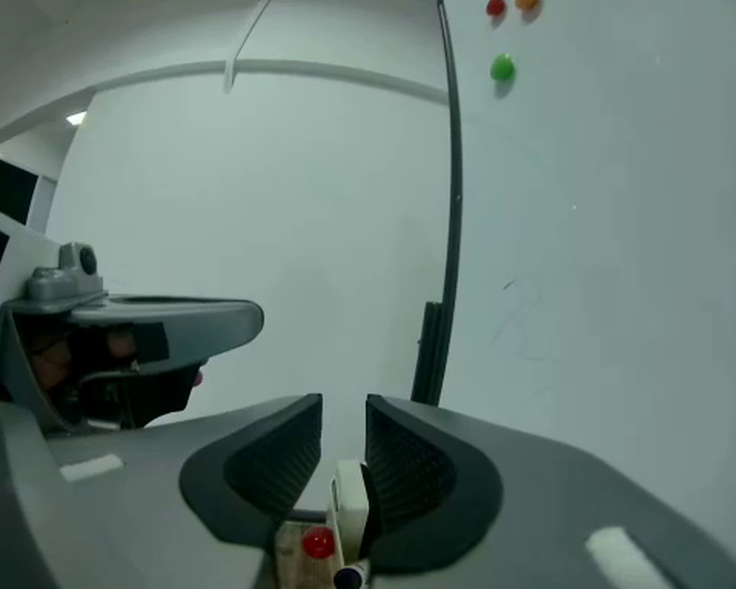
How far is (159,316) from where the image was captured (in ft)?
0.28

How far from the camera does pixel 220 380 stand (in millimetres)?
762

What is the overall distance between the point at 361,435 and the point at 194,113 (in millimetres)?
1567

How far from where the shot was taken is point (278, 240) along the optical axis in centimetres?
79.3

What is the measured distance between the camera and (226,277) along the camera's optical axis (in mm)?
761

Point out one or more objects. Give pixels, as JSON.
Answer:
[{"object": "red cap", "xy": [315, 543]}]

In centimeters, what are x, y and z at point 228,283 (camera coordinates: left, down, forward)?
(50.8, -3.6, 76.2)

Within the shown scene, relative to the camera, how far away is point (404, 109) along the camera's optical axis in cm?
87.9

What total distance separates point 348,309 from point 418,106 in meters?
0.98

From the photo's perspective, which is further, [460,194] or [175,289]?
[175,289]

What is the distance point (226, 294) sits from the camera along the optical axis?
0.76 meters

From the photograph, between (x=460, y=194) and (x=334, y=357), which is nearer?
(x=460, y=194)

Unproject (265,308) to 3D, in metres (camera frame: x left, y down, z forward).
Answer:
(0.369, 0.052, 0.788)

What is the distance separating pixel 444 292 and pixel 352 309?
62.4 centimetres

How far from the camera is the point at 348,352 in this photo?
0.84 meters

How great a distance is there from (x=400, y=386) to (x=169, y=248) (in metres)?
1.05

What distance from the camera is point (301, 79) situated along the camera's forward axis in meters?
0.79
